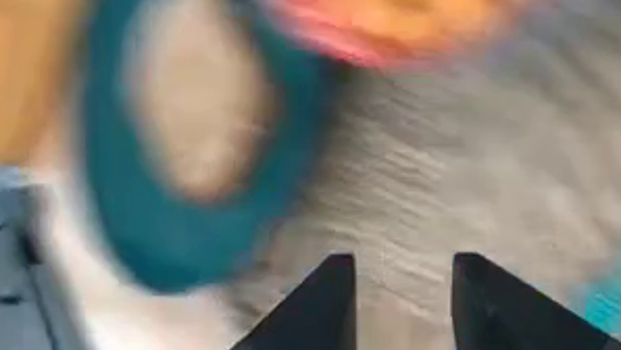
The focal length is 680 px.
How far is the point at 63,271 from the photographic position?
464mm

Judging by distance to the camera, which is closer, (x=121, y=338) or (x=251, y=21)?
(x=251, y=21)

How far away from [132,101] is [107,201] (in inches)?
1.99

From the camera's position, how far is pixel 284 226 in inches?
10.79

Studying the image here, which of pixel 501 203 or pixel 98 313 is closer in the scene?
pixel 501 203

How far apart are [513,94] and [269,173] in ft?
0.347

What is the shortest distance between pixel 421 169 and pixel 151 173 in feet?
0.524

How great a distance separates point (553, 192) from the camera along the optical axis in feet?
0.597

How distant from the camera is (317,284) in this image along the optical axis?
0.300 feet

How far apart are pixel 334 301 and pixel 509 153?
124mm

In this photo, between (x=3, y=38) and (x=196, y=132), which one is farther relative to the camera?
(x=3, y=38)

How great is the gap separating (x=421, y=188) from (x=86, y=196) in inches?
7.45

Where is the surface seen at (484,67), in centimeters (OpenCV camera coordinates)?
(5.3, -3.2, 20.0)

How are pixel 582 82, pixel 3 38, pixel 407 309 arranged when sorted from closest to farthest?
pixel 582 82, pixel 407 309, pixel 3 38

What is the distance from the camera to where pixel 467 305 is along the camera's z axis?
0.100 metres

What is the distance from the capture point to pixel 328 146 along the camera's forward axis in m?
0.254

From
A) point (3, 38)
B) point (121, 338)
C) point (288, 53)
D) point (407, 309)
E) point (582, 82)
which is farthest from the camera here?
point (3, 38)

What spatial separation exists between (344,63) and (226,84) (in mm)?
55

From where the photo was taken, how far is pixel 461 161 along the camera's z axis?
0.678ft

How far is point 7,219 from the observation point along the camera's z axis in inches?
21.61

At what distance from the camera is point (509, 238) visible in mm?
193

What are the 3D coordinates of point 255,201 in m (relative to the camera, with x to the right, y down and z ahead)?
(-0.021, 0.010, 0.269)

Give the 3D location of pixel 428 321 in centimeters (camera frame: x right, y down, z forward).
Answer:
(3.8, 4.7, 21.6)
